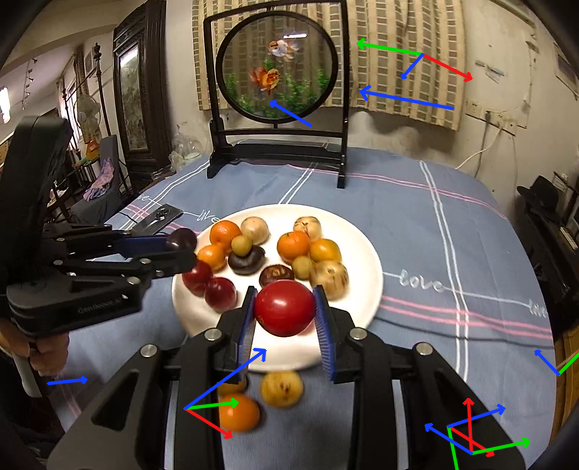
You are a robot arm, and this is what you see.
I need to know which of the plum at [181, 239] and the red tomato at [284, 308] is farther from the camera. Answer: plum
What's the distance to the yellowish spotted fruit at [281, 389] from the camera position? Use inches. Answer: 5.9
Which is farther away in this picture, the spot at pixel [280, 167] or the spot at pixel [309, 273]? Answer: spot at pixel [280, 167]
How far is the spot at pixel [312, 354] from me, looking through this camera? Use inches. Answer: 7.2
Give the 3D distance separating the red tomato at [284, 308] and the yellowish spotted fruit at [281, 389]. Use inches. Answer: 4.1
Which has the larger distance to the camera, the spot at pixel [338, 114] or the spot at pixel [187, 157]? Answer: spot at pixel [187, 157]
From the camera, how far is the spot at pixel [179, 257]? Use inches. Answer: 6.0
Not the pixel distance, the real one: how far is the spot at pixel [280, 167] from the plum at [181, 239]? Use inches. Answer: 17.1
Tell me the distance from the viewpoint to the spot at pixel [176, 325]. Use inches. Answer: 9.0
